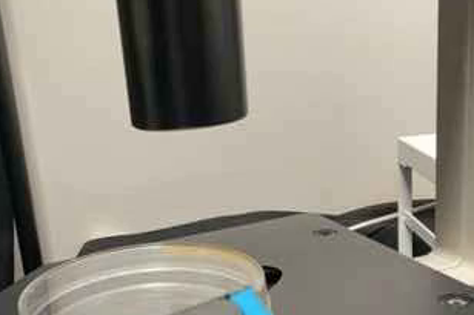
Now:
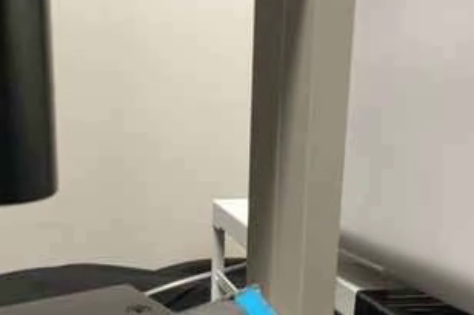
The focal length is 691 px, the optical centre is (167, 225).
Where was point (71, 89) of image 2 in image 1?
[249, 40]
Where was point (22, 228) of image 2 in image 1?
[208, 179]
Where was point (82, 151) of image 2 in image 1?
[262, 100]
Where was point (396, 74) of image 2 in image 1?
out of view
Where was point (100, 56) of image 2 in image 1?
[277, 2]
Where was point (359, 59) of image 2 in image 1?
out of view
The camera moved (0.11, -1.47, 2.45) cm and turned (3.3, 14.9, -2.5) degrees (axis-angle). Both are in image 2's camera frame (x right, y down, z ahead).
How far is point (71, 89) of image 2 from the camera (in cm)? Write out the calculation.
Match in image 1: (249, 40)
Lens distortion: small
With the camera's turn undone = (249, 40) rotated by (-3.3, -14.9, 2.5) degrees = (75, 82)
Parallax in y = 82 − 89 = -7 px, too small to triangulate
Estimated depth ≈ 88.3 cm
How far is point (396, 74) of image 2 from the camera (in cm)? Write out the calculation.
Match in image 1: out of view, so can't triangulate
Estimated depth ≈ 40.4 cm
